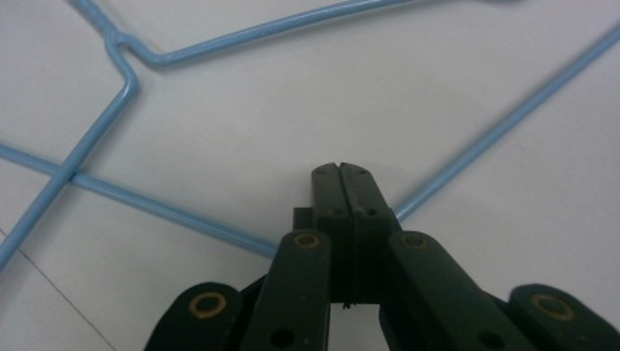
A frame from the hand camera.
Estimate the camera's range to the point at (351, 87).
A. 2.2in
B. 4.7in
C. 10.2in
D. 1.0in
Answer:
B.
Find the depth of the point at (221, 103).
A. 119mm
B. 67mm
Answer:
A.
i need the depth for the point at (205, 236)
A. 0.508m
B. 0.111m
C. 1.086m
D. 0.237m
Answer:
B.
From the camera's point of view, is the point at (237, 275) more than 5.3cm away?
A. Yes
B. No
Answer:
A.
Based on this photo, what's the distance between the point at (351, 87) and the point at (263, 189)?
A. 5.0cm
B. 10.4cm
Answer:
A.
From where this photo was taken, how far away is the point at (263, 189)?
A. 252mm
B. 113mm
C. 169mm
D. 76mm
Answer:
B.
